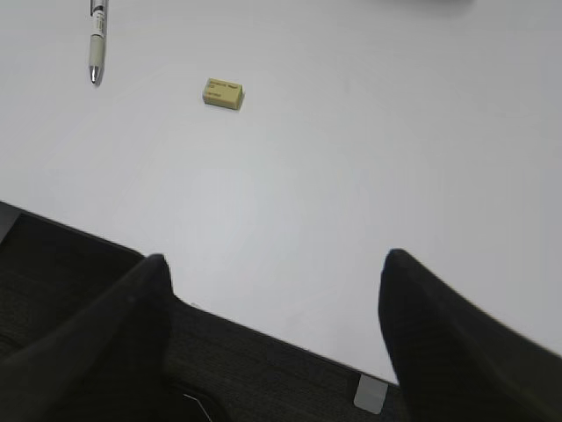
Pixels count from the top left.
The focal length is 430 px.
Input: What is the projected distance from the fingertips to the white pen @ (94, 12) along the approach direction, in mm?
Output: That'd be 370 mm.
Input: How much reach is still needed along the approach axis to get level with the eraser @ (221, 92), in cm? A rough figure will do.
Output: 29 cm ahead.
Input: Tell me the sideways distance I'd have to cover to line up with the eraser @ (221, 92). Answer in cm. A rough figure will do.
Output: Approximately 5 cm left.
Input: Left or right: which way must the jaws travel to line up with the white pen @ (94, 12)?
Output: Left for the white pen @ (94, 12).
